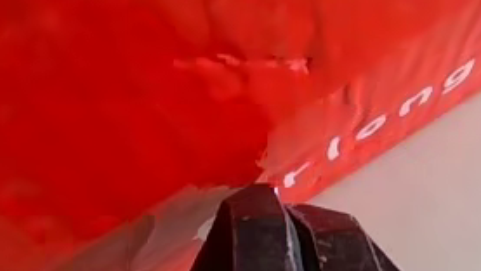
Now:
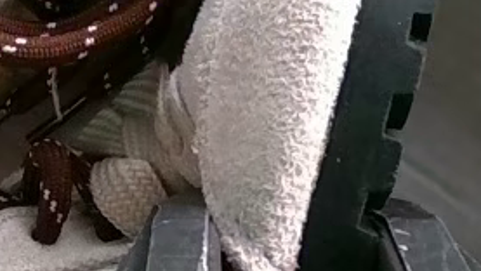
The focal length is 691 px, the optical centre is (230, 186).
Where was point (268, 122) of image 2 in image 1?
out of view
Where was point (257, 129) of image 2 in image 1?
out of view
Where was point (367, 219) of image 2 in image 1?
on the gripper
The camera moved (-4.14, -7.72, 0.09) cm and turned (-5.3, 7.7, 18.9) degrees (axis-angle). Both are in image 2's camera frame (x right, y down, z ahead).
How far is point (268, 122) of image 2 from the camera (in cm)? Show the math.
Same point in image 1: out of view, so can't triangulate
Depth ≈ 7.8 cm
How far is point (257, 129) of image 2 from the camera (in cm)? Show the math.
Same point in image 1: out of view, so can't triangulate
Depth ≈ 7.9 cm
